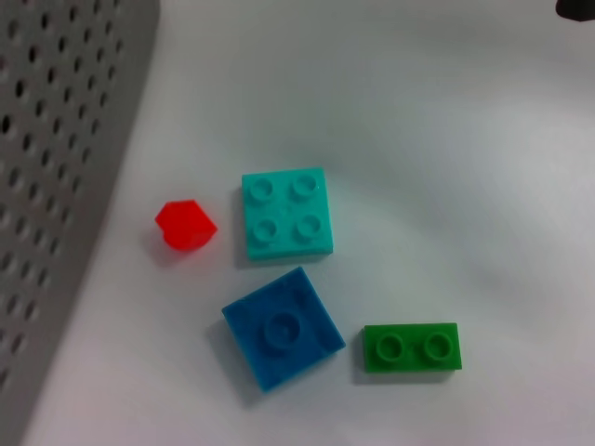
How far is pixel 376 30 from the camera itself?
237 mm

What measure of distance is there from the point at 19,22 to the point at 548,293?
184mm

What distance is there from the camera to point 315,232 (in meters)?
0.20

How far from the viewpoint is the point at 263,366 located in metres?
0.19

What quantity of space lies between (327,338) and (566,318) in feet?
0.28

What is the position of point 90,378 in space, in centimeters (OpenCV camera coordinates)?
(-7.1, 5.4, 20.2)

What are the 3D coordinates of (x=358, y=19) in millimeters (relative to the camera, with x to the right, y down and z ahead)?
(28, -87, 239)

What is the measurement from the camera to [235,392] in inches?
7.81

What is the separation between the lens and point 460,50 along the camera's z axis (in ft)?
0.76

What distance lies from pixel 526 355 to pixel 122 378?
0.463 ft

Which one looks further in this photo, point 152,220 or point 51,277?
point 152,220

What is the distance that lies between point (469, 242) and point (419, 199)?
0.02 m

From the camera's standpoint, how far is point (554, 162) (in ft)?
0.71

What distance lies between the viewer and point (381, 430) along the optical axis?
19.2 cm

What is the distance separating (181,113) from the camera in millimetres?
230

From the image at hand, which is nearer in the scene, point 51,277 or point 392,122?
point 51,277

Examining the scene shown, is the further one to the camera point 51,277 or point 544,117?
point 544,117

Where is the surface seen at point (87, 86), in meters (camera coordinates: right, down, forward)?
(-0.063, -0.044, 0.177)

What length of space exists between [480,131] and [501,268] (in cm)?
5.5

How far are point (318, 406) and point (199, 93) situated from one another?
13.1 centimetres

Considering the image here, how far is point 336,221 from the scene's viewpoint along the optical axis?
0.21 m
